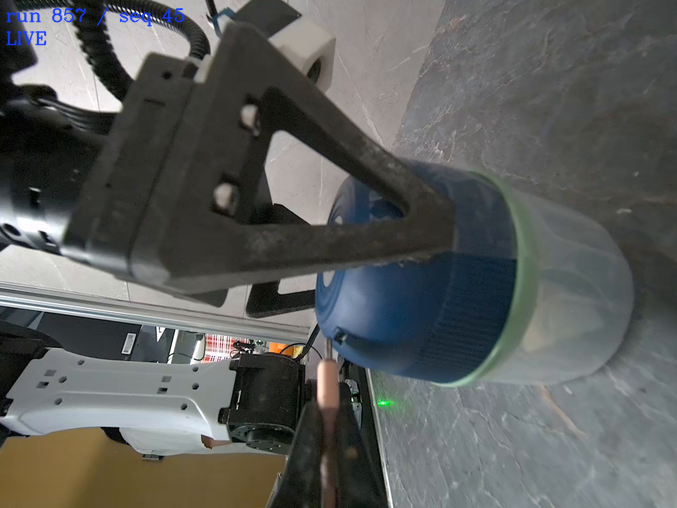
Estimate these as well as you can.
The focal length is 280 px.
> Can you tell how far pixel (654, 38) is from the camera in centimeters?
12.0
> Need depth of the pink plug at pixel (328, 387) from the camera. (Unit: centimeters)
8.6
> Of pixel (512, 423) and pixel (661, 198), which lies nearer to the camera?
pixel (661, 198)
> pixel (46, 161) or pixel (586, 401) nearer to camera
pixel (46, 161)
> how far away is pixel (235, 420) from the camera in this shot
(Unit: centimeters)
26.8
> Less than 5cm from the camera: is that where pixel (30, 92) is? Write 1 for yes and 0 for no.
0
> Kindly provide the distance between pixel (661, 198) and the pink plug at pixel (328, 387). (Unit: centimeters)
13.9
